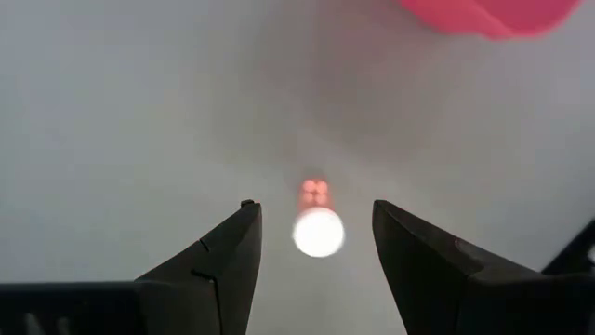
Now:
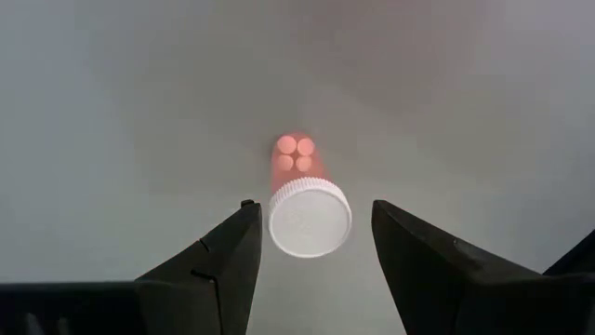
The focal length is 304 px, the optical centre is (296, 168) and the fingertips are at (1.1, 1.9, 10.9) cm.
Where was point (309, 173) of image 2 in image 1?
[323, 205]
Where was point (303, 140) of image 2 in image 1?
[320, 183]
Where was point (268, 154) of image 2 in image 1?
[295, 191]
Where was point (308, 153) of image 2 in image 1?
[323, 191]
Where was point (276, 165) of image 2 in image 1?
[301, 198]
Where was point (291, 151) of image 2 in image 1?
[312, 190]
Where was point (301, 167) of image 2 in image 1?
[319, 200]
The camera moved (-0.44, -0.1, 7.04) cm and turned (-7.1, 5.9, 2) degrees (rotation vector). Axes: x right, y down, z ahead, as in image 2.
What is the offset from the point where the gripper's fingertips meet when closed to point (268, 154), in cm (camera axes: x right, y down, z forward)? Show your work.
Match in image 1: (295, 191)
Lens distortion: small
With the camera's turn undone = (295, 191) rotated by (7.1, -5.9, -2) degrees = (264, 154)
Parallax in x = 264 - 268 = -4 px, too small to triangulate
Depth: about 14.8 cm
Right of the camera = (x - centre x) * depth / focal length = (268 - 296) * 14.8 / 304 = -1.4 cm
Down from the camera = (y - centre y) * depth / focal length = (154 - 168) * 14.8 / 304 = -0.7 cm
From the fingertips = (right, down, depth) - fingertips = (-1.4, -0.7, 14.8) - (1.1, 1.9, 10.9) = (-2.5, -2.6, 3.9) cm
If I closed now, would that point be between the fingertips? no
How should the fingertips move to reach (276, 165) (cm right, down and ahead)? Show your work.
Match in image 1: (301, 198)
Lens distortion: small
With the camera's turn undone = (301, 198) rotated by (7.1, -5.9, -2) degrees = (270, 161)
Parallax in x = 270 - 276 = -6 px, too small to triangulate
Depth: about 13.6 cm
Right of the camera = (x - centre x) * depth / focal length = (276 - 296) * 13.6 / 304 = -0.9 cm
Down from the camera = (y - centre y) * depth / focal length = (165 - 168) * 13.6 / 304 = -0.1 cm
From the fingertips = (right, down, depth) - fingertips = (-0.9, -0.1, 13.6) - (1.1, 1.9, 10.9) = (-2.0, -2.0, 2.7) cm
If I closed now, would that point be between the fingertips? no
